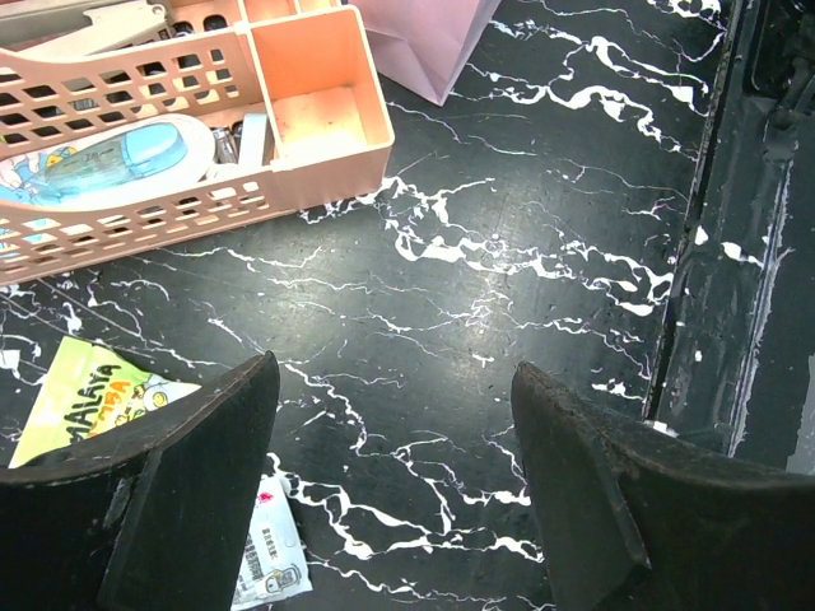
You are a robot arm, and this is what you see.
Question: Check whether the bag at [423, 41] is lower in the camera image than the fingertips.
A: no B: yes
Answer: A

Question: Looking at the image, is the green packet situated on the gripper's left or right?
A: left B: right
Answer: A

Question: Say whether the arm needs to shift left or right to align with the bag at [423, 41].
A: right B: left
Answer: A

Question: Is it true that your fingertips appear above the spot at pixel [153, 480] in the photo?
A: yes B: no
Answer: A

